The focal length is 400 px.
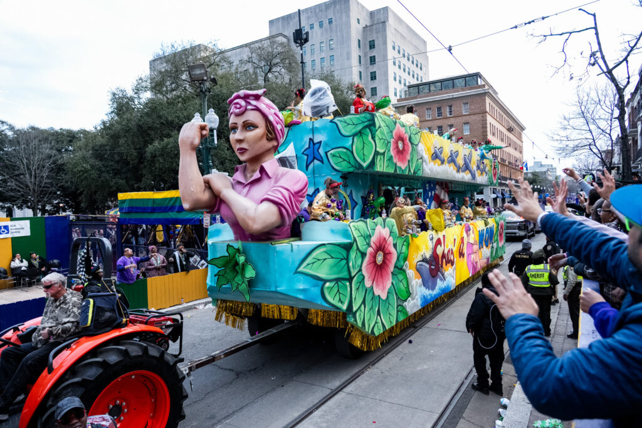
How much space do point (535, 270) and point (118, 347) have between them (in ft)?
19.5

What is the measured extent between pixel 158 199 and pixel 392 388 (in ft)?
43.2

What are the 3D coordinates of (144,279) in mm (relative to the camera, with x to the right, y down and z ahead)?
(-4131, 1526, 9250)

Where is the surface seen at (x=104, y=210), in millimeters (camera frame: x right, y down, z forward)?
(-18637, -324, 34000)

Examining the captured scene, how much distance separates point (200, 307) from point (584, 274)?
8.11m

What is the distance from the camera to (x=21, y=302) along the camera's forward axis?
23.1 ft

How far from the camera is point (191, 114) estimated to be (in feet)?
78.4

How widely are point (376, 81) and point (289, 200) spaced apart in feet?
190

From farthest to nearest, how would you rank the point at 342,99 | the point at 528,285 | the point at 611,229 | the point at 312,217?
the point at 342,99 → the point at 528,285 → the point at 312,217 → the point at 611,229

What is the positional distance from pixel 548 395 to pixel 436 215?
696cm

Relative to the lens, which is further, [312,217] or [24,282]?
[24,282]

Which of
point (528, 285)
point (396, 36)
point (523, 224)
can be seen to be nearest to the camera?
point (528, 285)

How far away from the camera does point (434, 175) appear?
347 inches

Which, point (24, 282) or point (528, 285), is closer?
point (528, 285)

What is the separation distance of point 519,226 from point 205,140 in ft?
56.9

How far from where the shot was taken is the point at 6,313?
688 cm

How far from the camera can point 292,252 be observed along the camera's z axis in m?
4.71

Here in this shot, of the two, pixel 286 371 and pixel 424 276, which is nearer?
pixel 286 371

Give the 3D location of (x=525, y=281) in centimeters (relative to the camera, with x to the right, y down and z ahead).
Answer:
(329, 108, 636)

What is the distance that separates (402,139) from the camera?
7258mm

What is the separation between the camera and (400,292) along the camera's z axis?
6.31 metres

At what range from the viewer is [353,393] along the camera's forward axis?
16.0 ft

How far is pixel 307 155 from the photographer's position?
261 inches
